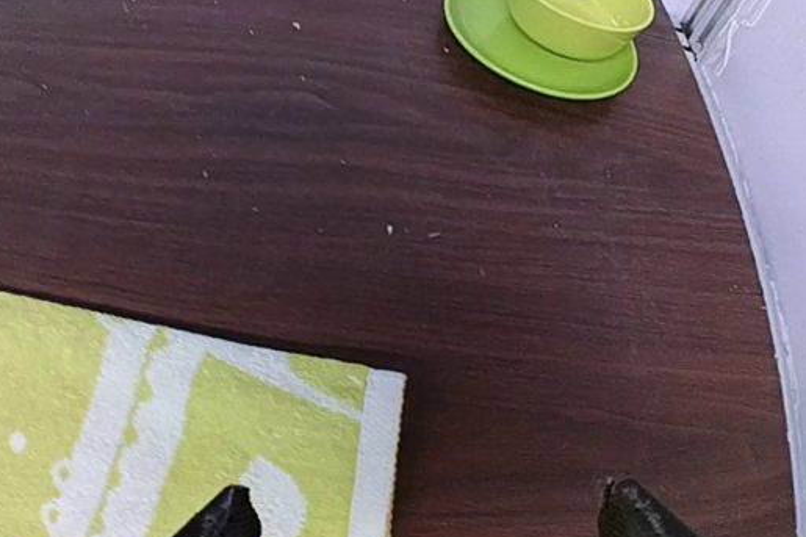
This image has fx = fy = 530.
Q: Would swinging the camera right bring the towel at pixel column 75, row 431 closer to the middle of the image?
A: no
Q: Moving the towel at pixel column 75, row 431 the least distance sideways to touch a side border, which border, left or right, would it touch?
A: left
